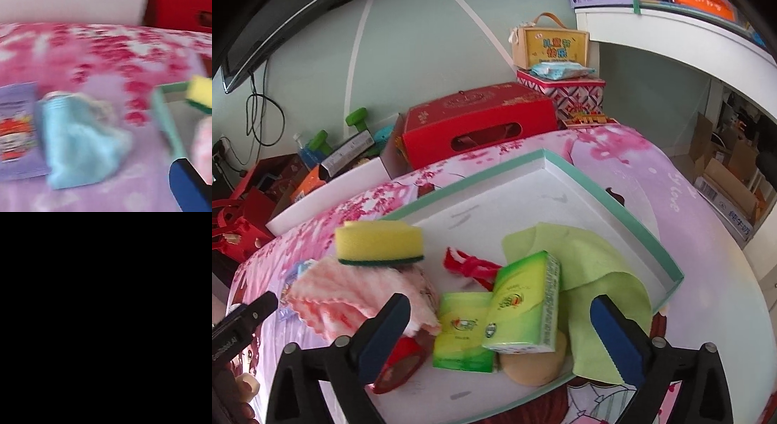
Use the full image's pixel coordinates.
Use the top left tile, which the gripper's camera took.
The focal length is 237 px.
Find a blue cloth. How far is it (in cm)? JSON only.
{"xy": [82, 142], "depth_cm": 19.5}
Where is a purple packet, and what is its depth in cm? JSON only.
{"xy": [12, 135], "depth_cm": 19.8}
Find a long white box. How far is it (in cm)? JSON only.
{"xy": [28, 8], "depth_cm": 34.4}
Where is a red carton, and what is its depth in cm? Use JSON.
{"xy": [201, 0], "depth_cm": 38.8}
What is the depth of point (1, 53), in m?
0.288
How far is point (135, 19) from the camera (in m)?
0.365
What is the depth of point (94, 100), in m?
0.251
